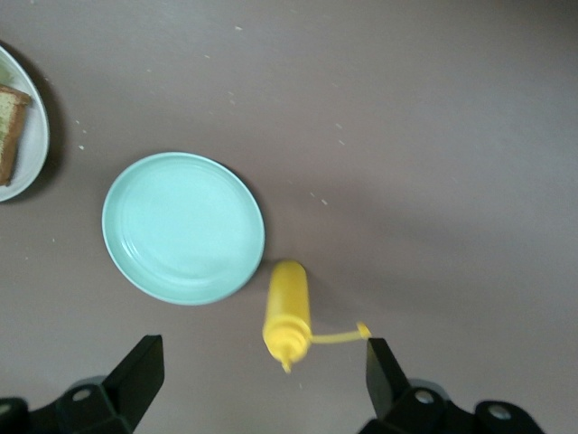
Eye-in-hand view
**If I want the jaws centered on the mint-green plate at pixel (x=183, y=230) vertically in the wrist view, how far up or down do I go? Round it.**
Up 1 centimeter.

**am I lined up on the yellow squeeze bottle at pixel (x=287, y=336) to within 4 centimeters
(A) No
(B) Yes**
A

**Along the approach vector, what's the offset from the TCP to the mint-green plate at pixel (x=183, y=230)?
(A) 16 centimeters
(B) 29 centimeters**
B

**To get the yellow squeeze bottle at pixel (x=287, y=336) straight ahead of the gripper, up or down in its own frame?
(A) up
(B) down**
B

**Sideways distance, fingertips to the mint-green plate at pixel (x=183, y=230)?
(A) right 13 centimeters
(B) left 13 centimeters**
B

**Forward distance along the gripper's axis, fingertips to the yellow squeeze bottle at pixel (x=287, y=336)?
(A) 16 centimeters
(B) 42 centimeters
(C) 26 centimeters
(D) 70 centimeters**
A

